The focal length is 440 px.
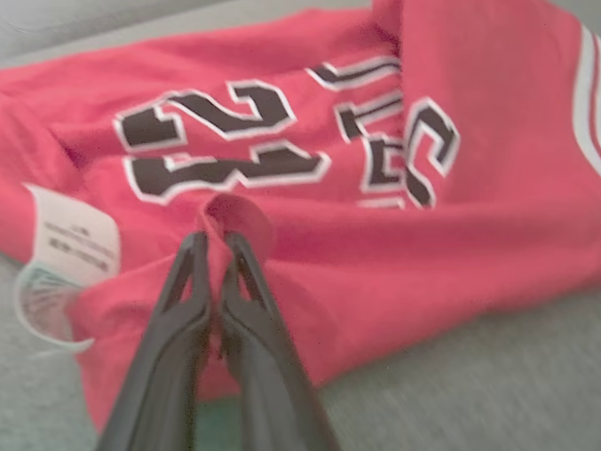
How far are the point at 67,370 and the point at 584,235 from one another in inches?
7.11

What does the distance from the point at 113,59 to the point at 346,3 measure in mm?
199

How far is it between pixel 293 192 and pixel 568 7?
31.6 cm

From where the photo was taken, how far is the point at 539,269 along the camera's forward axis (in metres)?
0.161

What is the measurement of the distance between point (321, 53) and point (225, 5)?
185mm

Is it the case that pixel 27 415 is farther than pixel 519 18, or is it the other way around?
pixel 519 18

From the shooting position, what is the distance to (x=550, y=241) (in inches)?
6.65

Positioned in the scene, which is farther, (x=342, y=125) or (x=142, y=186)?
(x=342, y=125)

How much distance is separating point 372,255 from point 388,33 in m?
0.115

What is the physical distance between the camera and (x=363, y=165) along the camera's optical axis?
181 mm

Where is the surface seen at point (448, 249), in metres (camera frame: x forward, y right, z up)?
(0.161, 0.050, -0.008)

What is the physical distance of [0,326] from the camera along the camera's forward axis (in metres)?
0.129

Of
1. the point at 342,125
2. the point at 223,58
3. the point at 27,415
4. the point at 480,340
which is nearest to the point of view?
the point at 27,415

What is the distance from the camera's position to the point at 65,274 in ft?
0.348

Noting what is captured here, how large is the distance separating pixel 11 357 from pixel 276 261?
0.091 metres

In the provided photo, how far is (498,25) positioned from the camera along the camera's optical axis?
212 mm

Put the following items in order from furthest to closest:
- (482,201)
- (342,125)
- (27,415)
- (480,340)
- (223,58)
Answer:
1. (223,58)
2. (342,125)
3. (482,201)
4. (480,340)
5. (27,415)

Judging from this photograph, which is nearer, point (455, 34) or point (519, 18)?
point (455, 34)

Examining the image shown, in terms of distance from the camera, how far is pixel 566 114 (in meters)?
0.218

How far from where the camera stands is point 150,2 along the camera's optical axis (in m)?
0.468

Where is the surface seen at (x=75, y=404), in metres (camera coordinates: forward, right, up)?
(0.118, -0.065, -0.053)

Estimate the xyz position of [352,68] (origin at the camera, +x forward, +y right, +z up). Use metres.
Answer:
(0.207, 0.024, 0.073)

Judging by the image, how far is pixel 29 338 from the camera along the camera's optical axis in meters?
0.128
